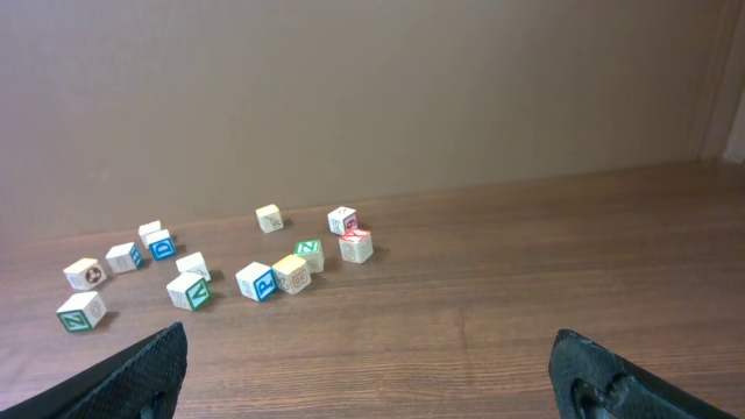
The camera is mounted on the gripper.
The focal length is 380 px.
width of the green-faced cube at (x=187, y=289) in scene:
4.4 centimeters
